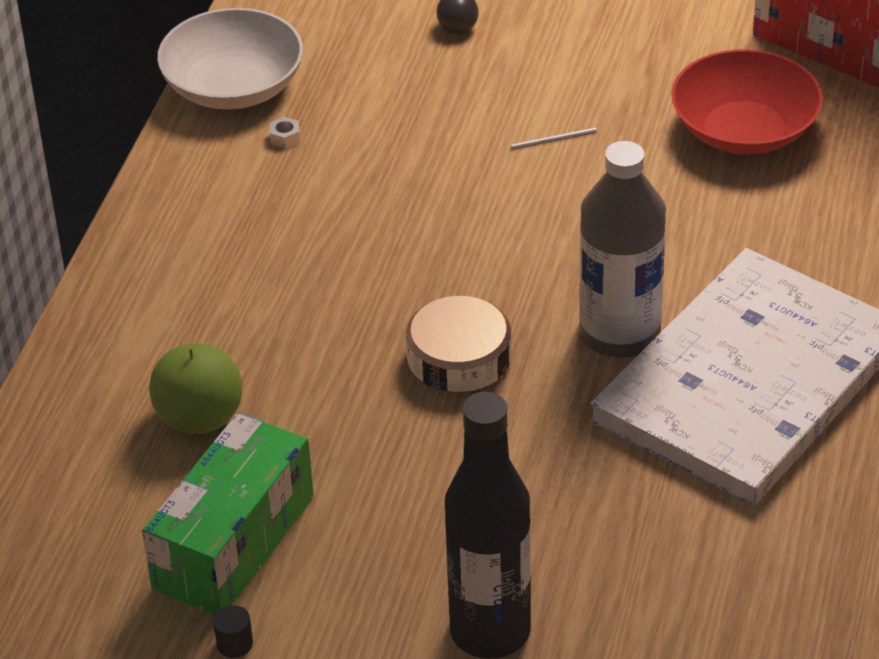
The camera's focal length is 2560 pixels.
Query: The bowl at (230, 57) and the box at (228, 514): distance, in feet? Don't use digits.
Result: two feet
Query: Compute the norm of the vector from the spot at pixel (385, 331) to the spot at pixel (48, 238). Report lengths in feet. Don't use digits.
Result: three feet
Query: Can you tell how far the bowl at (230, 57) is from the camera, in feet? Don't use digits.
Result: eight feet
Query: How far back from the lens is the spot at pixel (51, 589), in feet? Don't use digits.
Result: six feet
